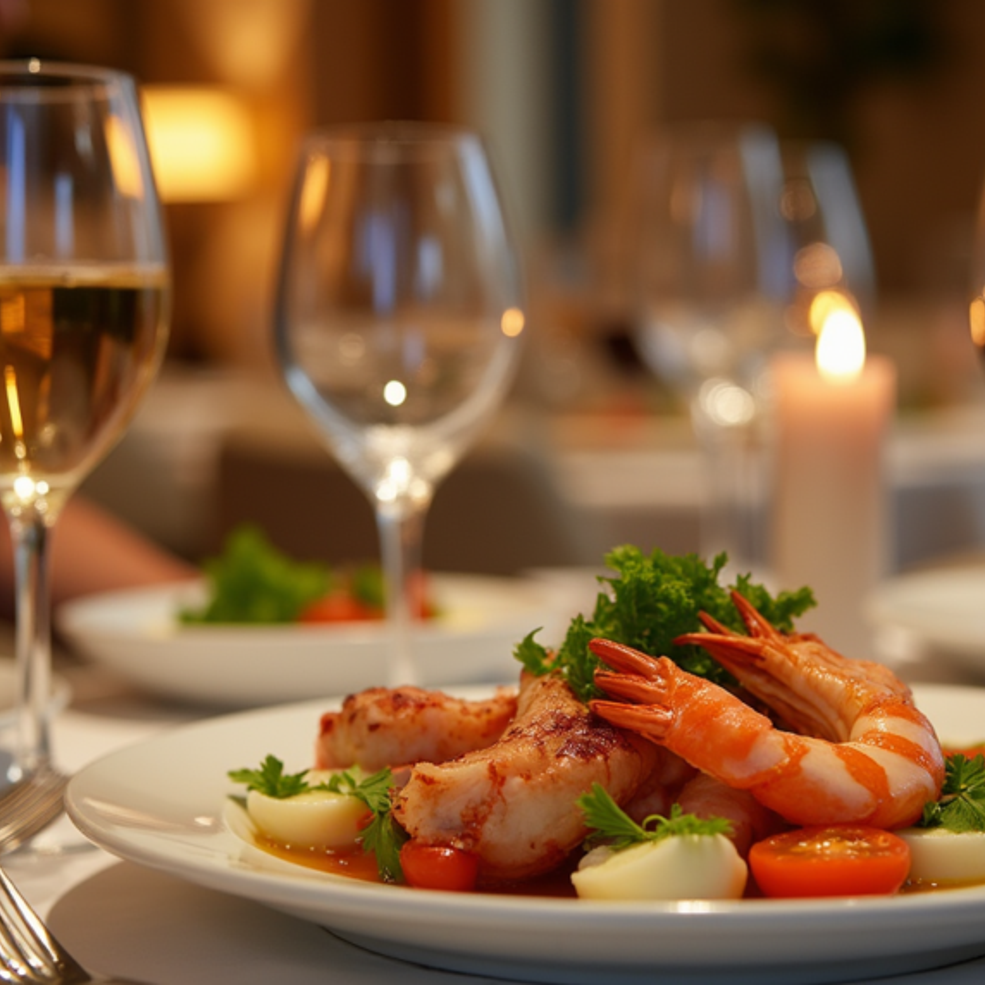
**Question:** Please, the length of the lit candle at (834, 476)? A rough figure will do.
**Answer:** about 14 centimetres

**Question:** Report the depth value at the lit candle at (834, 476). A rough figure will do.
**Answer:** about 104 centimetres

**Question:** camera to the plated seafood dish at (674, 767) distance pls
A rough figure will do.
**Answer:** about 68 centimetres

